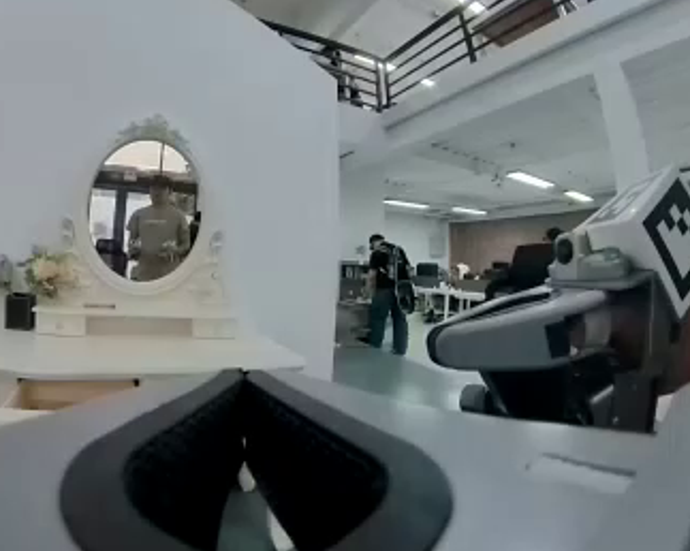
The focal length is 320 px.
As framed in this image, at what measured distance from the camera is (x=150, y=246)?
111.8cm

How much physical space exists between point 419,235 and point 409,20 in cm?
399.6

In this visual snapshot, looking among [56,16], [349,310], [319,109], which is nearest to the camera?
[56,16]

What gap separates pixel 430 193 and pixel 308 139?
192.73 inches

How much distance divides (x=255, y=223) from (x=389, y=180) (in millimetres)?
4380

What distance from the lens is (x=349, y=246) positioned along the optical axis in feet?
15.379

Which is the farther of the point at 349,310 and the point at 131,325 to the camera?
the point at 349,310

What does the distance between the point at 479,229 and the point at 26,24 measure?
7.648 meters

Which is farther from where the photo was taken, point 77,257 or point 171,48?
point 171,48

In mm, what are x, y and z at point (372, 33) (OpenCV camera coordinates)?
(725, -4105, 4761)

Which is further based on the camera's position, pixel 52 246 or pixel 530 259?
pixel 530 259

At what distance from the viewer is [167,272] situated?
3.833ft

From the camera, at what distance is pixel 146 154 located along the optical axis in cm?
106.4

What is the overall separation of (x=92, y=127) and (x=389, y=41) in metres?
5.607

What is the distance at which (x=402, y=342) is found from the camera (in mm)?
4653

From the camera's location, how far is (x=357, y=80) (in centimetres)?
380.4

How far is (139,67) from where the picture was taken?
988 mm

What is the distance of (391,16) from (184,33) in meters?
5.237

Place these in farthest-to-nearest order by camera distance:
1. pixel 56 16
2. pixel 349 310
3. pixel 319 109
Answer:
pixel 349 310 > pixel 319 109 > pixel 56 16

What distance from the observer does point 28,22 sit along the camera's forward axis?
655 mm

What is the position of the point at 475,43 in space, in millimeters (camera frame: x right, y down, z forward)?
(1546, -2347, 2966)

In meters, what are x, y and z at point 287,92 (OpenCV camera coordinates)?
(-0.250, -0.910, 1.433)

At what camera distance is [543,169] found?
16.127ft
